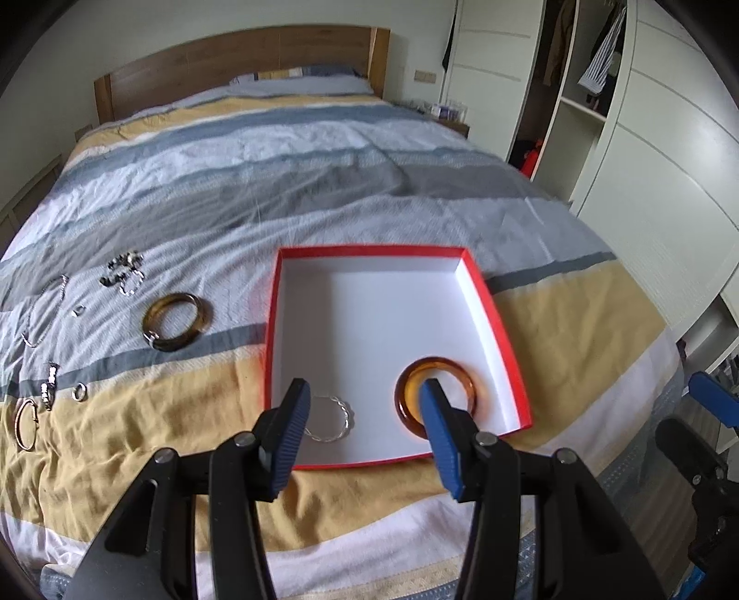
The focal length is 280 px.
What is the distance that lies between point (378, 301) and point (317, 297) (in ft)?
0.205

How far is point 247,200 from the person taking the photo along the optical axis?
400 mm

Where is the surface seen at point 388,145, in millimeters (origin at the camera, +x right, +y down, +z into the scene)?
(57, -409, 614)

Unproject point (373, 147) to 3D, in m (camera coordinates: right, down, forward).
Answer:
(0.017, -0.367, 0.562)

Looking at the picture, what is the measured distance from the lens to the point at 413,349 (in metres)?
0.262

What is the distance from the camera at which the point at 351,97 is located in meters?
1.107

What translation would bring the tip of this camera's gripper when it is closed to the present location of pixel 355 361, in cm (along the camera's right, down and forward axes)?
(-0.9, 1.0, 12.0)

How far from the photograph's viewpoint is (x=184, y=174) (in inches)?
18.69

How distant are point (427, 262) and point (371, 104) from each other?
1.104 m

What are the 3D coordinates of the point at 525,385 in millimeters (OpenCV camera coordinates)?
(159, 74, 243)

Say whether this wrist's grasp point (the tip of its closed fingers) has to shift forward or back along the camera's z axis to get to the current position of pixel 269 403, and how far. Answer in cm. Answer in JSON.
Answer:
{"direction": "forward", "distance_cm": 6.5}

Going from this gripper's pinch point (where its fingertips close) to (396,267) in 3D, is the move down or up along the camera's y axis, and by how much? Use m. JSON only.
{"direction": "up", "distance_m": 0.083}

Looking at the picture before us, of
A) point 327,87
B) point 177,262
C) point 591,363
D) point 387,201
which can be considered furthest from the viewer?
point 327,87

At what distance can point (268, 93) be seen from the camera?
1.027m

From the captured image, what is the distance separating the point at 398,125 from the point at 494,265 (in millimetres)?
692

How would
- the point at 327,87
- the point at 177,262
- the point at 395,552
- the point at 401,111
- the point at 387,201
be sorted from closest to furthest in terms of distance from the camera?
the point at 395,552 → the point at 177,262 → the point at 387,201 → the point at 401,111 → the point at 327,87

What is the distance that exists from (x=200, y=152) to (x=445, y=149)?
645 millimetres

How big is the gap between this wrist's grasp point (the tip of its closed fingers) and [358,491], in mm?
108

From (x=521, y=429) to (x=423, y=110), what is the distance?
201.6 cm

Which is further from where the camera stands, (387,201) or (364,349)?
(387,201)

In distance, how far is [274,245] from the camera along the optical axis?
33.0cm

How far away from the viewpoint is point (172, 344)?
0.226 metres

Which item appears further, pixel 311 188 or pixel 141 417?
pixel 311 188

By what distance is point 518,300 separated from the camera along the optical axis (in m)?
0.308

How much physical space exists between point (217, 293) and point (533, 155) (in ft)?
5.486

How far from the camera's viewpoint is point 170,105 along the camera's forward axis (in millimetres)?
871

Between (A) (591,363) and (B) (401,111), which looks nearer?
(A) (591,363)
